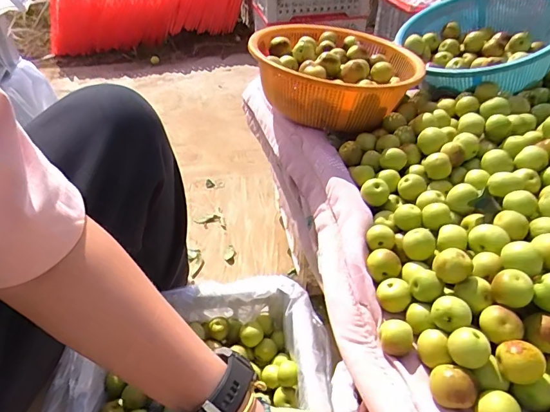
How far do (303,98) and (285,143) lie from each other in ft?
0.27

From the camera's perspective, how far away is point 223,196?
1214 mm

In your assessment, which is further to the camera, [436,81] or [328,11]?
[328,11]

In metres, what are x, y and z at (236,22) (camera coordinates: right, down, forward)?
(-0.242, -1.141, 2.622)

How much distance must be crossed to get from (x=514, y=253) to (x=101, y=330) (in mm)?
358

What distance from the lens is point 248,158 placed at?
128.5 centimetres

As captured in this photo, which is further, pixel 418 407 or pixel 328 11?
pixel 328 11

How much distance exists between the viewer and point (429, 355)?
37.6 centimetres

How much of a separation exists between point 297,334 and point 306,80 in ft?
1.10

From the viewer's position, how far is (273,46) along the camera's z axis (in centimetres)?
69.7

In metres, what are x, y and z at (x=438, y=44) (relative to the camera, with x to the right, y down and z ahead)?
(0.287, -0.284, 0.743)

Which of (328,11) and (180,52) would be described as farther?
(180,52)

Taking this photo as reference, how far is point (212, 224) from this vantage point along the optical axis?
1082 millimetres

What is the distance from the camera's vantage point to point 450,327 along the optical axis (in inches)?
14.66

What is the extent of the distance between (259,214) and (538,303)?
2.689 ft

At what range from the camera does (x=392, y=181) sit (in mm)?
524

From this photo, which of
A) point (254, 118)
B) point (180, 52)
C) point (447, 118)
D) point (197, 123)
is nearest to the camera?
point (447, 118)

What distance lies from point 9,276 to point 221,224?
2.666 feet

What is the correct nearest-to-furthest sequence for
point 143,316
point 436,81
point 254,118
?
point 143,316 < point 436,81 < point 254,118

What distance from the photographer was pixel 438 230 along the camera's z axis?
0.46m

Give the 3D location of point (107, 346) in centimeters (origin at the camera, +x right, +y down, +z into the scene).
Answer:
(-11.7, 9.8, 29.6)

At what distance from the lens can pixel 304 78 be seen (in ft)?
1.84

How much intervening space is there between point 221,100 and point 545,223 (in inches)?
53.74
